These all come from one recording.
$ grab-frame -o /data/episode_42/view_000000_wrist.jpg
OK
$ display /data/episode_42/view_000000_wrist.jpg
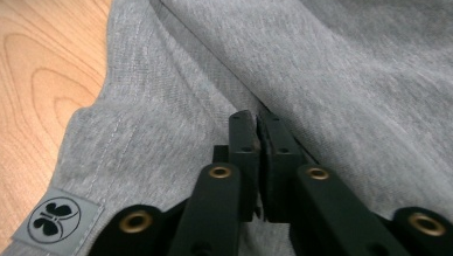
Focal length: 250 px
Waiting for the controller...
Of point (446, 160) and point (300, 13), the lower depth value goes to point (446, 160).
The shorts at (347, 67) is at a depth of 5.6 inches.
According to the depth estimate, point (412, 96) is 5.0 inches from the camera.
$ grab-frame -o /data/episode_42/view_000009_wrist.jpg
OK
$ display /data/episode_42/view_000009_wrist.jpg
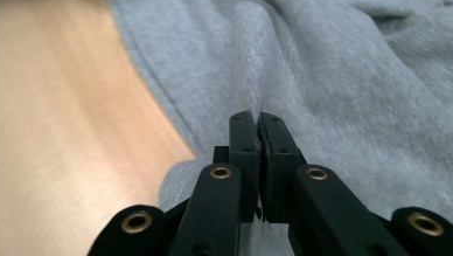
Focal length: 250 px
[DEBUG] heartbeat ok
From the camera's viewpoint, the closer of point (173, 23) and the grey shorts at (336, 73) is the grey shorts at (336, 73).
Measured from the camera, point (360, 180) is 4.9 inches away.
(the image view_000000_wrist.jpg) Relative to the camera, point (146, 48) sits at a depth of 5.3 inches.
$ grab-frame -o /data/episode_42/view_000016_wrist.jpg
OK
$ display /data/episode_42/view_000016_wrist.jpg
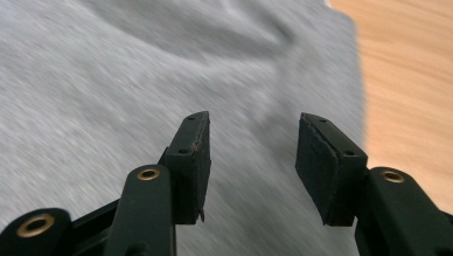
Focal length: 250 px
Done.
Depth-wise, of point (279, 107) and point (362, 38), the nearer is point (279, 107).
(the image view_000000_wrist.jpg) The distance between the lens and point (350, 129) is 4.2 inches.
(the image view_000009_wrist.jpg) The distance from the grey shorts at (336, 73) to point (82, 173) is 6.5 inches.
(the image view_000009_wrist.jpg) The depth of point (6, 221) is 5.4 inches.
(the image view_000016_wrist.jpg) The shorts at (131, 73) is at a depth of 6.7 inches.
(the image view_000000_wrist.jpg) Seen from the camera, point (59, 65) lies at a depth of 5.3 inches.
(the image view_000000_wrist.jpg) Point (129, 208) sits 2.5 inches from the camera.
